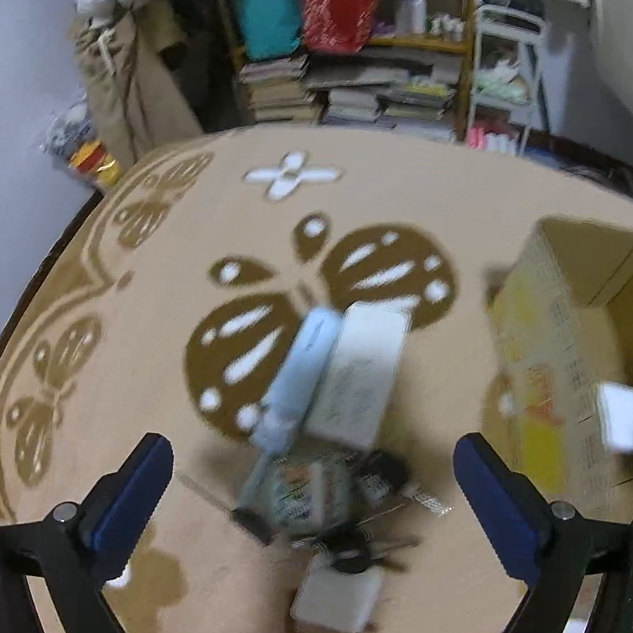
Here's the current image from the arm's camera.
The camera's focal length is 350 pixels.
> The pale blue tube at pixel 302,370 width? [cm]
2.9cm
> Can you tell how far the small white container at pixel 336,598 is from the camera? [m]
0.176m
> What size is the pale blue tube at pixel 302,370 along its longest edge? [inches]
4.6in
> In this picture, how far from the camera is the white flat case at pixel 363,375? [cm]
24.9cm
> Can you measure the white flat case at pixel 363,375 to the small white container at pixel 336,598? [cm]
15.6cm
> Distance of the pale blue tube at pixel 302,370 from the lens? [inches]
9.8in
